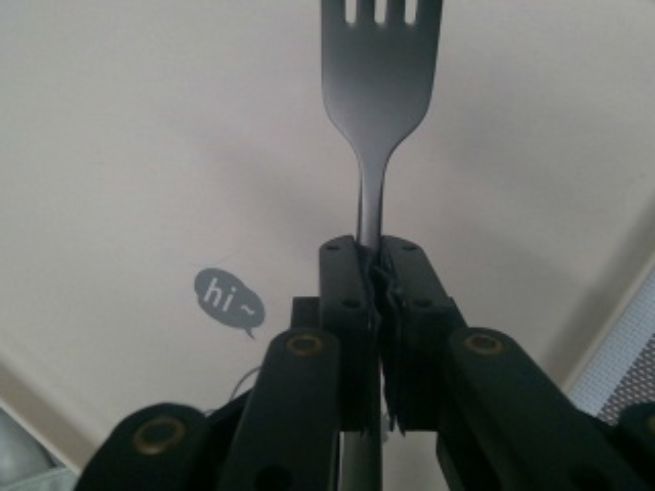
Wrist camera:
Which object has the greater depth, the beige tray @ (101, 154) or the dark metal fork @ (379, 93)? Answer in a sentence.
Comparing the beige tray @ (101, 154) with the dark metal fork @ (379, 93), the object at greater depth is the beige tray.
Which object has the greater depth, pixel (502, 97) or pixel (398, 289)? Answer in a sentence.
Comparing pixel (502, 97) with pixel (398, 289), the object at greater depth is pixel (502, 97).
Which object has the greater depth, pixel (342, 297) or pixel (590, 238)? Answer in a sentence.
Comparing pixel (342, 297) with pixel (590, 238), the object at greater depth is pixel (590, 238).
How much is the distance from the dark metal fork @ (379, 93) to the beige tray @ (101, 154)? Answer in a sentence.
Measured in 3D, the distance from the dark metal fork @ (379, 93) to the beige tray @ (101, 154) is 14.4 centimeters.
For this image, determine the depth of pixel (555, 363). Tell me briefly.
Along the camera's viewing axis, pixel (555, 363) is 15.3 centimeters out.
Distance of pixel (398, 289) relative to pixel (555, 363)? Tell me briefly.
As the crow flies, pixel (555, 363) to pixel (398, 289) is 10.1 centimeters.
